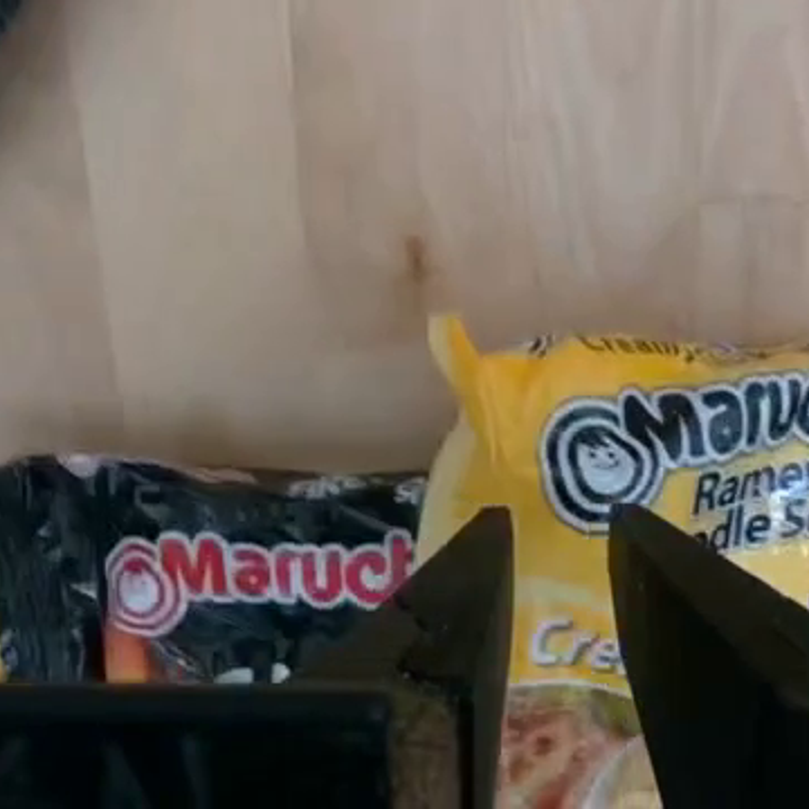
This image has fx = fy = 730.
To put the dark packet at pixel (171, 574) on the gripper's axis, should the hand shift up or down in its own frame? down
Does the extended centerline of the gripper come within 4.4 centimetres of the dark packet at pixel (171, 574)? no
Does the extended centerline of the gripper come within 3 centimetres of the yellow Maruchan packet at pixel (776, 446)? no
